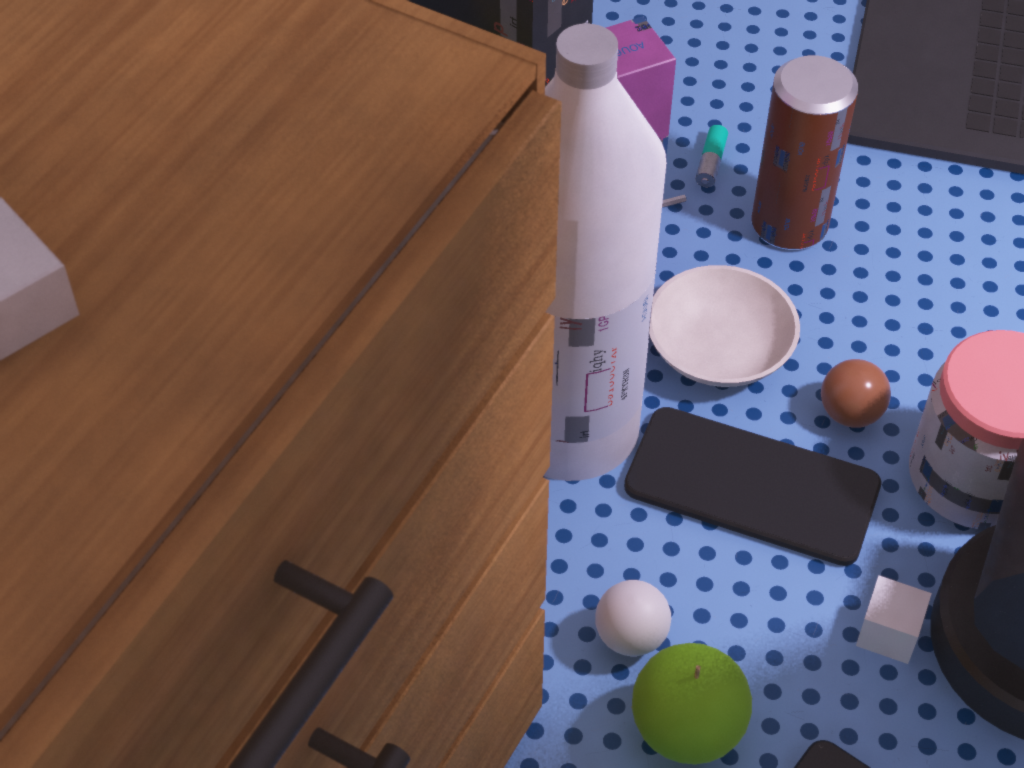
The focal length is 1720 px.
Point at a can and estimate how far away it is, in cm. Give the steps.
Location: (803, 151)
Endpoints: (763, 144), (842, 160)
Apparent size = √((842 - 763)² + (160 - 144)²) = 81 px
True size ≈ 5.1 cm
Distance = focal length · true size / apparent size = 1720 · 5.1 / 81 = 108.3 cm
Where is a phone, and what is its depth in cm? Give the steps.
Location: (754, 485)
Endpoints: (638, 447), (869, 521)
Apparent size = √((869 - 638)² + (521 - 447)²) = 243 px
True size ≈ 14.6 cm
Distance = focal length · true size / apparent size = 1720 · 14.6 / 243 = 103.3 cm
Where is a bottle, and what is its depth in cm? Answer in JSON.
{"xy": [601, 257], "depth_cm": 89.6}
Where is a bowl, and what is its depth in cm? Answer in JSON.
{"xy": [723, 325], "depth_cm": 112.7}
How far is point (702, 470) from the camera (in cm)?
105.1
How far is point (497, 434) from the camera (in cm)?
68.3
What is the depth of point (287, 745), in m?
0.504
